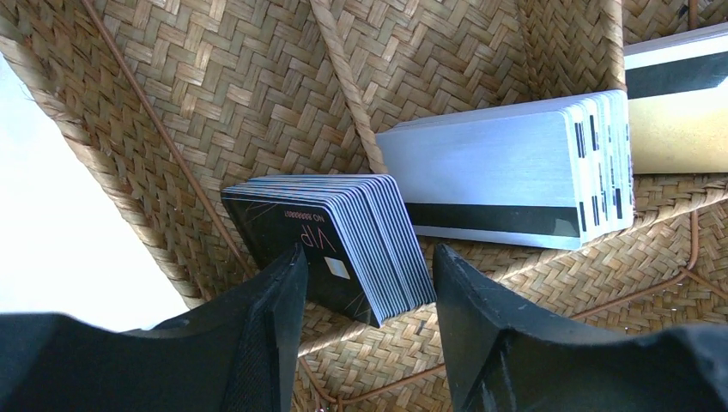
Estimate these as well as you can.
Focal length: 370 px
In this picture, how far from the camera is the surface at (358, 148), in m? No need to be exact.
approx. 0.18 meters
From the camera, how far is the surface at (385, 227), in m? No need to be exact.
approx. 0.13 meters
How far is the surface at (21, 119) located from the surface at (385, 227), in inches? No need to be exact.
approx. 7 inches
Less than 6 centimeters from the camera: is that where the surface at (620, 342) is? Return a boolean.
true
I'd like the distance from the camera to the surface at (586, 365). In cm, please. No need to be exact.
approx. 5 centimeters
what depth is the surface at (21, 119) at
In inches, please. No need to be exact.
approx. 6 inches
